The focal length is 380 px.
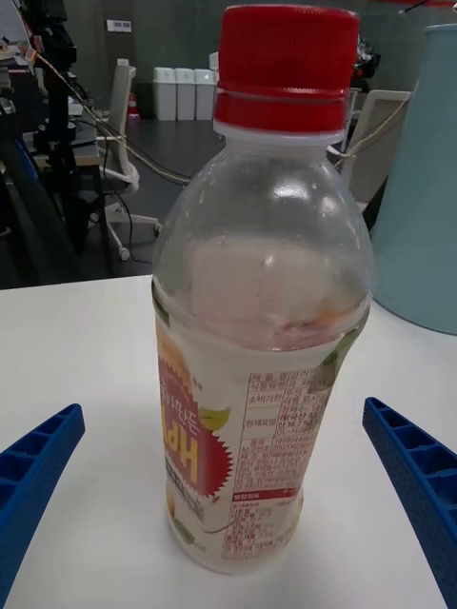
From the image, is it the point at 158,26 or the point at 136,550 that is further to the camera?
the point at 158,26

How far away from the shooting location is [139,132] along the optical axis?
16.434ft

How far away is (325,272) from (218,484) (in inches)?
3.40

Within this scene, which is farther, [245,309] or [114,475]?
[114,475]

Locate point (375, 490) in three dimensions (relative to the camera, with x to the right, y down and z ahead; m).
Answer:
(0.083, 0.102, 0.205)

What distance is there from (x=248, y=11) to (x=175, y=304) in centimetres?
6.6

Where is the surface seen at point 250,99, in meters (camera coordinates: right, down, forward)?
(0.005, -0.044, 0.078)

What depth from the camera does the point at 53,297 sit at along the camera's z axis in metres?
0.354

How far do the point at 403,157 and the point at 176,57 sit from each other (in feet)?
21.263

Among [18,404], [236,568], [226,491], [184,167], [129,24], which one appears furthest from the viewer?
[129,24]

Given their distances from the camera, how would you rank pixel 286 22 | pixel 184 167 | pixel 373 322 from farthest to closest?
pixel 184 167, pixel 373 322, pixel 286 22

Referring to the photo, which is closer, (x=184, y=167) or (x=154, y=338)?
(x=154, y=338)

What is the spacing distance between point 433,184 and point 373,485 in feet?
0.731

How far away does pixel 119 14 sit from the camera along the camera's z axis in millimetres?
5143

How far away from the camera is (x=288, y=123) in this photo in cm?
7.9

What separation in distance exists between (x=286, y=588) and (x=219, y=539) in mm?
43

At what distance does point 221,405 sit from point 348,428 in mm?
163

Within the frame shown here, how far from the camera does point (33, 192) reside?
1.849 ft

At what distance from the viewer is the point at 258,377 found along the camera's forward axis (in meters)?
0.100

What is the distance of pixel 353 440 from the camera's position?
0.766 ft

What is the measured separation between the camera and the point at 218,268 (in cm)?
9.0

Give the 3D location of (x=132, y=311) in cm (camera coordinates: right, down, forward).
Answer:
(-8.6, 0.5, 34.2)

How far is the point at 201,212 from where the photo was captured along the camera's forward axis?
0.091m
